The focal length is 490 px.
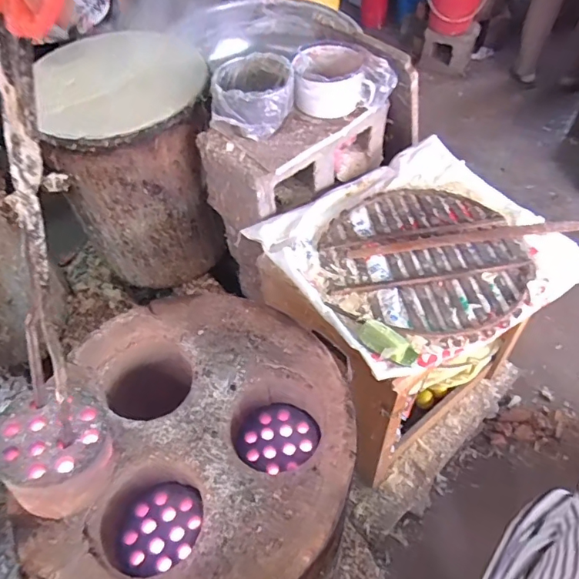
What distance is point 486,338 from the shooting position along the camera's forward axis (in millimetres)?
789

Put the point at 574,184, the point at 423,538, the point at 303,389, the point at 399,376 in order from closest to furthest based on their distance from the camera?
the point at 303,389 → the point at 399,376 → the point at 423,538 → the point at 574,184

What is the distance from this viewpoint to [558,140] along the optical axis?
6.729ft

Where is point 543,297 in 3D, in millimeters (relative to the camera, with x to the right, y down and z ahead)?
(436, 14, 843)

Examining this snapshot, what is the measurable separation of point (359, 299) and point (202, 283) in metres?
0.57

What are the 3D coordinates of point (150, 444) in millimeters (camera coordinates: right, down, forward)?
(-154, 172, 545)

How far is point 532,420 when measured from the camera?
1.35 metres

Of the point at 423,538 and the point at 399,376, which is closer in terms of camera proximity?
the point at 399,376

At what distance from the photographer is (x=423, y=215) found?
97.8cm

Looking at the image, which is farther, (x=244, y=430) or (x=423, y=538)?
(x=423, y=538)

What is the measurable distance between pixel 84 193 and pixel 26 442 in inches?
27.57

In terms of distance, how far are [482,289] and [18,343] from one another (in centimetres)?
95.9

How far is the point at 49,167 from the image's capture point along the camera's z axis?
992 mm

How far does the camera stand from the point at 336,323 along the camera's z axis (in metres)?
0.81

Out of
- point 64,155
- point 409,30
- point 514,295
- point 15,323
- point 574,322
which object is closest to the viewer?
point 514,295

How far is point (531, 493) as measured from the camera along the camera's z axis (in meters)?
1.26

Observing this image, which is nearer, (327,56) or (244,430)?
(244,430)

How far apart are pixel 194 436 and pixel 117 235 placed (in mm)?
717

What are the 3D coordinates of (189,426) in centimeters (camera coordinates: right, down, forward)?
(-11.4, 15.6, 56.0)

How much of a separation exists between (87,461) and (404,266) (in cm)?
63.0

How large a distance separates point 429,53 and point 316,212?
1839mm

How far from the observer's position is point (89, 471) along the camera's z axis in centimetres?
44.9

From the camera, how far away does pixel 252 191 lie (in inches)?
37.07
